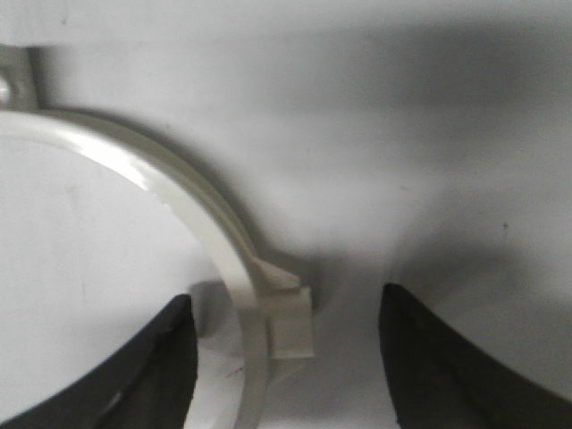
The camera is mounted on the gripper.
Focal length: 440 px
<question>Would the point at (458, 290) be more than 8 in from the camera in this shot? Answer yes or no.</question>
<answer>No.</answer>
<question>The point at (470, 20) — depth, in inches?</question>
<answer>4.5 in.</answer>
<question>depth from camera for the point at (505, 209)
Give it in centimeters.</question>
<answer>12.4 cm.</answer>
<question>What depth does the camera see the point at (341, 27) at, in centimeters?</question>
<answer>11.5 cm.</answer>
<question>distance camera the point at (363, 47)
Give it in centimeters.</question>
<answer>11.6 cm.</answer>
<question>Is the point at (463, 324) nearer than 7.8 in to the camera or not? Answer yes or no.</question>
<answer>Yes.</answer>
